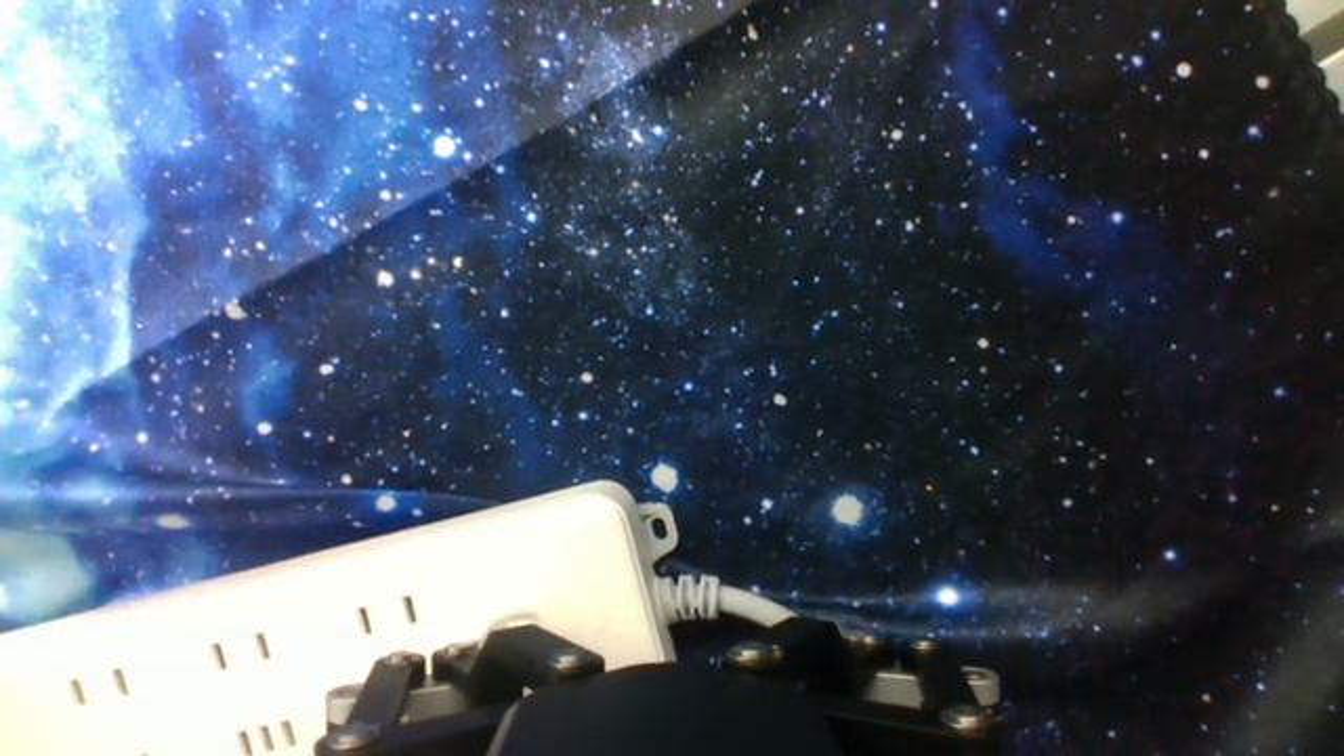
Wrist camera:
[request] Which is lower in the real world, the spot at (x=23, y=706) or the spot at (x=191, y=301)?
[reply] The spot at (x=191, y=301).
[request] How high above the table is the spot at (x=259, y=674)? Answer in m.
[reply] Approx. 0.027 meters.
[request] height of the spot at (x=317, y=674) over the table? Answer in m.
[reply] Approx. 0.027 meters.
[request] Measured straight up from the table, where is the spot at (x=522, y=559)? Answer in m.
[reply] Approx. 0.026 meters.
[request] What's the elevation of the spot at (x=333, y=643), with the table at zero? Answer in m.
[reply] Approx. 0.028 meters.
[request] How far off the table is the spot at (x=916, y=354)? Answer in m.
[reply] Approx. 0.000 meters.
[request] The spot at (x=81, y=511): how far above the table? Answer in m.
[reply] Approx. 0.019 meters.
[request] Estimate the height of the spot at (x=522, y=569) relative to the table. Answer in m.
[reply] Approx. 0.026 meters.
